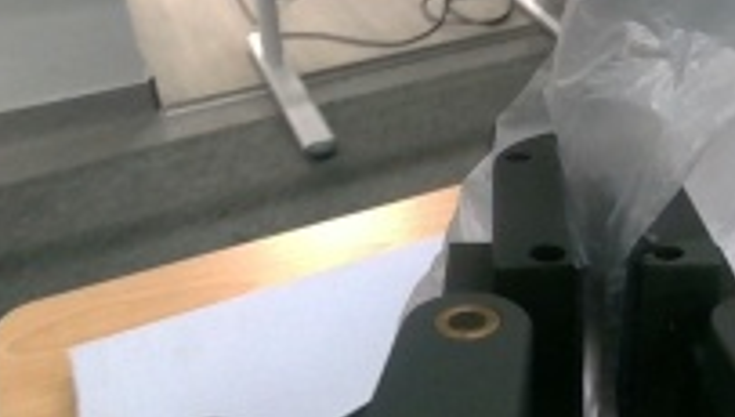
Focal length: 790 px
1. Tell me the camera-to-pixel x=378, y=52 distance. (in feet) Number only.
6.6
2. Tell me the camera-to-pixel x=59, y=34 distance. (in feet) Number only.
5.4
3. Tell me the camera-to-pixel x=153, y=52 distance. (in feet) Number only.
6.5
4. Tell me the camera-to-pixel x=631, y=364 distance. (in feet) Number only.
0.3
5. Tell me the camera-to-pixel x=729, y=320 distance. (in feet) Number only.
0.2
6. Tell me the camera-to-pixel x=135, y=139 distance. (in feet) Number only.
5.7
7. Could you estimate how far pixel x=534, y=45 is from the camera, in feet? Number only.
6.6
